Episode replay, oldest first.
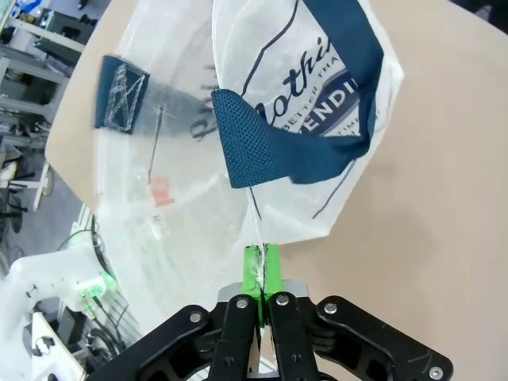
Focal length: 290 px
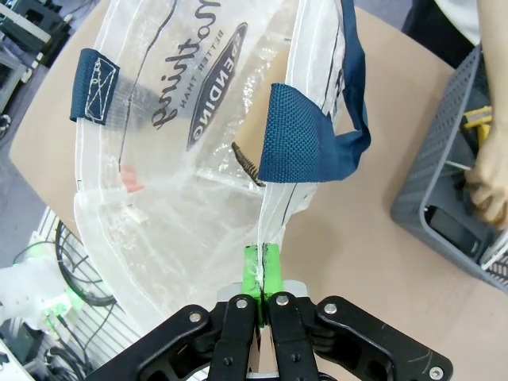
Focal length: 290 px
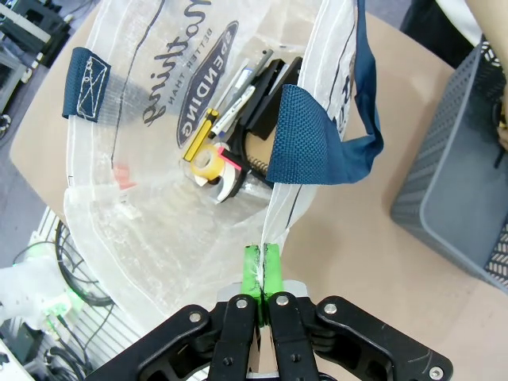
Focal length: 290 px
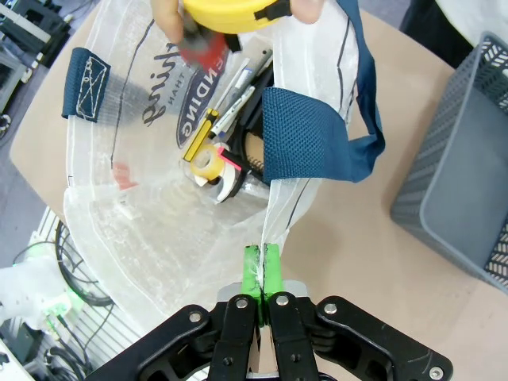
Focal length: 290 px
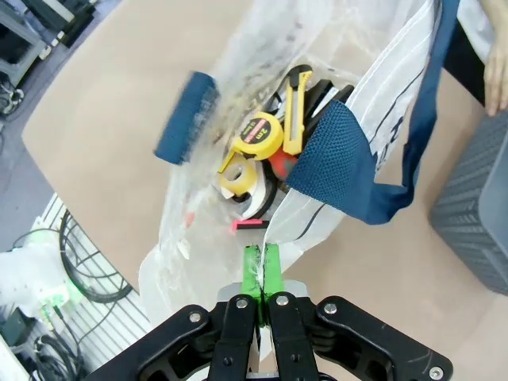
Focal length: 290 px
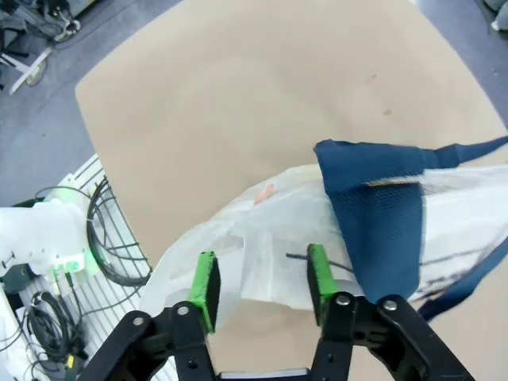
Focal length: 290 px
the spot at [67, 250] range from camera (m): 0.519
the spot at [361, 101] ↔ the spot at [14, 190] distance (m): 2.267
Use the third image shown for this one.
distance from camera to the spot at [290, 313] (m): 0.098
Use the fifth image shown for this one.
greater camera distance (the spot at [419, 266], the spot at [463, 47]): spot at [463, 47]
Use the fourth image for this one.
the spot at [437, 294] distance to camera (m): 0.364
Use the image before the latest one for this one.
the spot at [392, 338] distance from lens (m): 0.078
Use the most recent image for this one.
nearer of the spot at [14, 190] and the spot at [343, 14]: spot at [343, 14]
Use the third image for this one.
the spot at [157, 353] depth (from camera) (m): 0.080
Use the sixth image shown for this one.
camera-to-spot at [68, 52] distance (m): 1.559
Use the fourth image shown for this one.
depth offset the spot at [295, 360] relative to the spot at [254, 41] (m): -0.307
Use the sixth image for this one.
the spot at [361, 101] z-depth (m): 0.375
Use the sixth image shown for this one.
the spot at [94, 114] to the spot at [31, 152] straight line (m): 1.697
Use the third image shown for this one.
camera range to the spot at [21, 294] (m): 0.442
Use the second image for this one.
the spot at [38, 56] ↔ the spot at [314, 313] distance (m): 2.459
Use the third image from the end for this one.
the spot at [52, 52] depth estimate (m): 1.530
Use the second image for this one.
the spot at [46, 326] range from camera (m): 0.528
